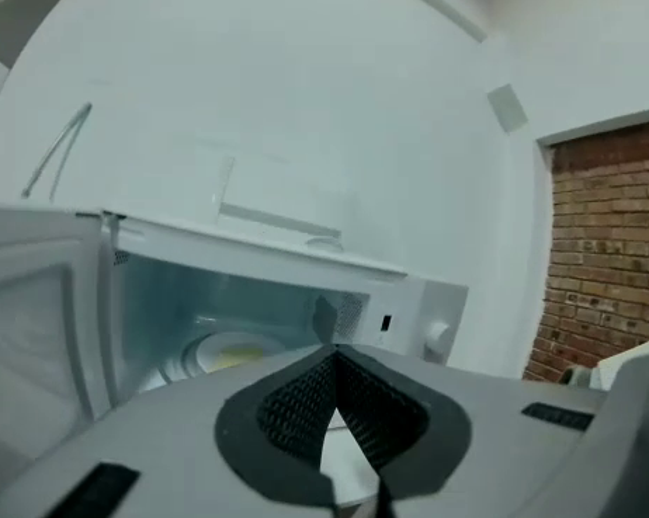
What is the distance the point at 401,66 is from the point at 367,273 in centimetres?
83.7

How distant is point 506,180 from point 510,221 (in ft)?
0.655

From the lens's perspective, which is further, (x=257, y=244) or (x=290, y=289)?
(x=290, y=289)

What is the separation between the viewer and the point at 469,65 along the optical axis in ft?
2.239

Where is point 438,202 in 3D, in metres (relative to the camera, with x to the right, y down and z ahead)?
(0.394, -0.190, 0.657)

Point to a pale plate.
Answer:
(226,353)

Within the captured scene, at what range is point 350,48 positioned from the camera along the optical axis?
0.521m

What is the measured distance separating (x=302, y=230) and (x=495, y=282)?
2.859 ft

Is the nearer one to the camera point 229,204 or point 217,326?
point 217,326

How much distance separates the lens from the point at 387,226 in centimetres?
60.8

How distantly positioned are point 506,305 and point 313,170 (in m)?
0.988

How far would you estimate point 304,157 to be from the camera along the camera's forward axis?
20.78 inches

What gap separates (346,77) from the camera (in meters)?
0.531

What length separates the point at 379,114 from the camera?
1.879ft

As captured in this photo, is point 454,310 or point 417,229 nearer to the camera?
point 454,310

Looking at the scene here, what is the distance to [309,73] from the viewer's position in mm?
501

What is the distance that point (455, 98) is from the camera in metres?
0.660

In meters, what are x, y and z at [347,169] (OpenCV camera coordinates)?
(0.065, -0.253, 0.562)
